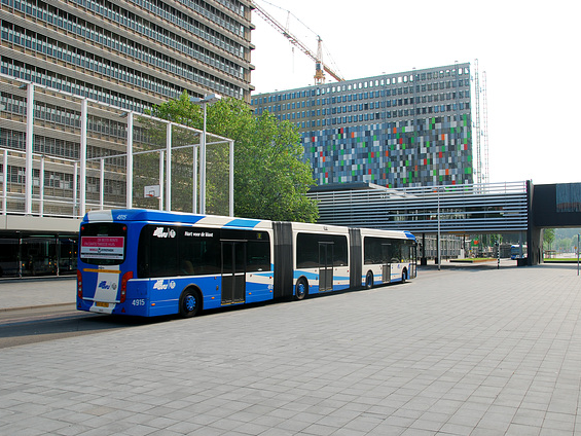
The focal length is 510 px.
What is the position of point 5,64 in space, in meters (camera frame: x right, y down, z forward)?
(-26.14, -14.12, 47.67)

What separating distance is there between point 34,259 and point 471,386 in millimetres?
27284

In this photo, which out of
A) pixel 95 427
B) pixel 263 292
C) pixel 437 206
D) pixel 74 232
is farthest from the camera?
pixel 437 206

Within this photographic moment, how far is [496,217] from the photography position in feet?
182

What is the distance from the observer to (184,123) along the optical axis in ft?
155

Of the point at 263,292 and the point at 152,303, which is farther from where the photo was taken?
the point at 263,292

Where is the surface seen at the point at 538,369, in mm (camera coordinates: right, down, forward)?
(3754, 2298, 7623)

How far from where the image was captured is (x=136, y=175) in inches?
1110

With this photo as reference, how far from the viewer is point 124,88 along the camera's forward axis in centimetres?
5889

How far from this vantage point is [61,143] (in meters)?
28.5

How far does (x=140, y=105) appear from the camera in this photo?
6111cm

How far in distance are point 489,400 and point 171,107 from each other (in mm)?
45780

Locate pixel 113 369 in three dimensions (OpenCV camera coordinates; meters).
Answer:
(-2.69, 2.31, 7.84)

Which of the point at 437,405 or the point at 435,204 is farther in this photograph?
the point at 435,204

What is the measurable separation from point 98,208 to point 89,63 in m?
33.6

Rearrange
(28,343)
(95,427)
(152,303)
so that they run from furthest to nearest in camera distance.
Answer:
1. (152,303)
2. (28,343)
3. (95,427)

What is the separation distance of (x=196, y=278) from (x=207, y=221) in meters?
1.75

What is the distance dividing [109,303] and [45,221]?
49.2ft

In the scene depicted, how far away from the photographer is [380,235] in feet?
85.6

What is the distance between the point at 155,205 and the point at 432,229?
1567 inches

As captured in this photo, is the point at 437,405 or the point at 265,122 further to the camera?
the point at 265,122

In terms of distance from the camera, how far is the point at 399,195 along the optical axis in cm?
6406

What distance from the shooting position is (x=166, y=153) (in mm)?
29835
